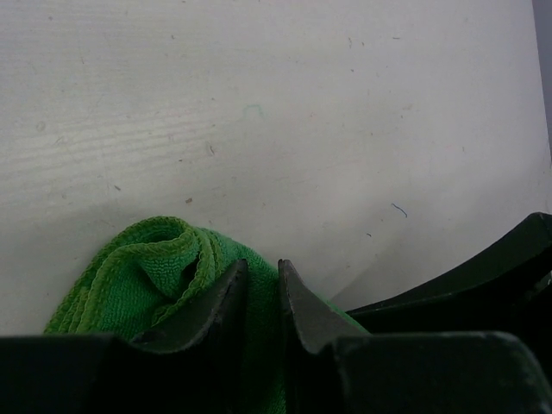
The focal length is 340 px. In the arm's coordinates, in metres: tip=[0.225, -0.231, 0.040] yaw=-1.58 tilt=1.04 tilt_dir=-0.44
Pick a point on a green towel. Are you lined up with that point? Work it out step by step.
Green towel: pixel (134, 284)
Where the gripper would land if lowered vertically: (260, 264)
Gap right in the image ~ -0.051 m
Gap up in the image ~ -0.005 m
Image right, in the arm's axes = (cos(yaw), sin(yaw)) = (cos(-1.58), sin(-1.58)) = (-0.009, -1.000)
Image up, in the arm's axes = (-sin(yaw), cos(yaw)) = (1.000, -0.009)
Move = gap right * image right + gap up * image up = -0.051 * (-0.009, -1.000) + (-0.005) * (1.000, -0.009) = (-0.005, 0.051) m
Goal = tip + move = (0.225, -0.231) + (-0.005, 0.051) = (0.220, -0.180) m
Distance to move = sqrt((-0.005)**2 + 0.051**2) = 0.051 m
Lined up (within 0.02 m)? 0.051 >= 0.02, so no
